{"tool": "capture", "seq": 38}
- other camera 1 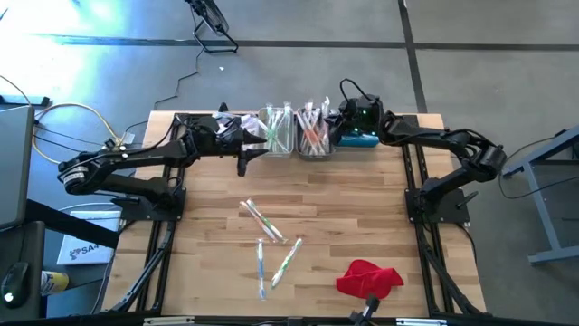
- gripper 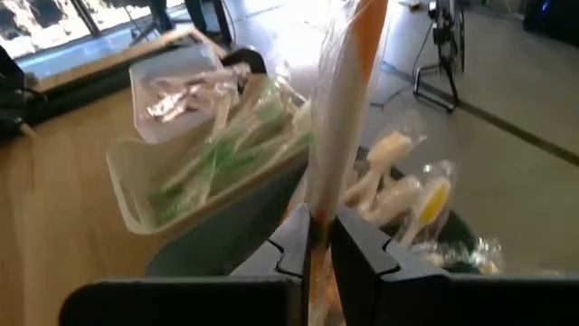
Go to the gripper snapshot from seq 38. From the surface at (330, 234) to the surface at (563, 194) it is 165.2cm.
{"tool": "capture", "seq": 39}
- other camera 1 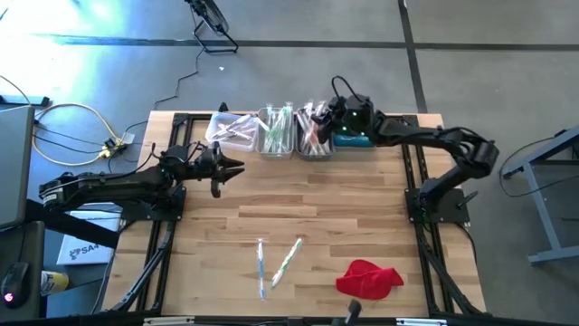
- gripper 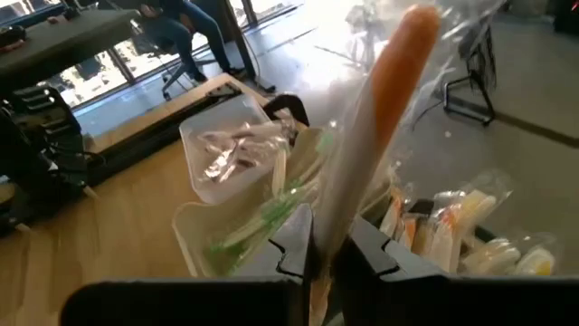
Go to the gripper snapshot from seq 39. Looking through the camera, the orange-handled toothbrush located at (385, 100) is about 5.9cm away.
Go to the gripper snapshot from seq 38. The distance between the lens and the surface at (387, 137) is 21.5cm.
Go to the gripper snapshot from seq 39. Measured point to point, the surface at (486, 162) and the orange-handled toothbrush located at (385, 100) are 164.0cm apart.
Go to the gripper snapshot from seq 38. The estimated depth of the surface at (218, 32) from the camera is 258.6cm.
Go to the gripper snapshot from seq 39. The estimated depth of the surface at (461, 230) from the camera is 19.7cm.
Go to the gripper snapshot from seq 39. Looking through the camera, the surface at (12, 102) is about 27.8cm away.
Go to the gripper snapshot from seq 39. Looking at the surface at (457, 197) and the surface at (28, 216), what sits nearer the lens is the surface at (457, 197).
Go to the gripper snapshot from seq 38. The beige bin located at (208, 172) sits 29.7cm from the camera.
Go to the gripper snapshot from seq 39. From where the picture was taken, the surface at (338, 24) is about 302.2cm away.
